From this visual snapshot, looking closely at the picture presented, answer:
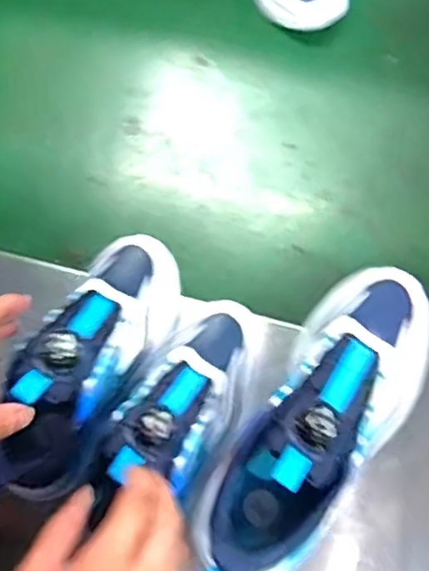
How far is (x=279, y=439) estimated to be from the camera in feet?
1.465

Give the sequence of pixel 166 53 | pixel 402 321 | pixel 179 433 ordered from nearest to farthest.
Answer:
pixel 179 433
pixel 402 321
pixel 166 53

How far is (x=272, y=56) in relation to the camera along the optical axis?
2.353ft

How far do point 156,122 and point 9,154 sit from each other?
16.3 cm

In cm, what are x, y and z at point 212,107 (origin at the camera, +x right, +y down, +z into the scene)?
(-0.2, -20.0, 70.2)

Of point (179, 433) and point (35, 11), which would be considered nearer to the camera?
point (179, 433)

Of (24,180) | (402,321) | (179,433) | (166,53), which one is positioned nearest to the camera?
(179,433)

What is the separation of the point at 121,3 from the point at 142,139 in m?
0.203

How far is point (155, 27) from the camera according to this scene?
2.464 ft

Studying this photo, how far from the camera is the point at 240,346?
542mm

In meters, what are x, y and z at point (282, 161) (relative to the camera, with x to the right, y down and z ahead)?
(0.073, -0.134, 0.675)

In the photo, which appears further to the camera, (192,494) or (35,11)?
(35,11)

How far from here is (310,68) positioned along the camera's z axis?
706 millimetres

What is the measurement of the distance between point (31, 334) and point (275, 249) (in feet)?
0.851

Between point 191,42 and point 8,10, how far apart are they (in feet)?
0.783

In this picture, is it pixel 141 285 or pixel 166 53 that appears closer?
pixel 141 285

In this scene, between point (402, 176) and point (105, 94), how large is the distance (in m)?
0.345

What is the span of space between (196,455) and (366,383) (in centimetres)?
13.8

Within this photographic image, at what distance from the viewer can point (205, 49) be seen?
73.7 centimetres

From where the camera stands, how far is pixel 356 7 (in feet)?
2.323

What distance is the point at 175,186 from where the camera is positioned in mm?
672

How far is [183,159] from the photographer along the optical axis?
2.240 feet

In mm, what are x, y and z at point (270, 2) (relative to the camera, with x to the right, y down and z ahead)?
(64, -323, 703)
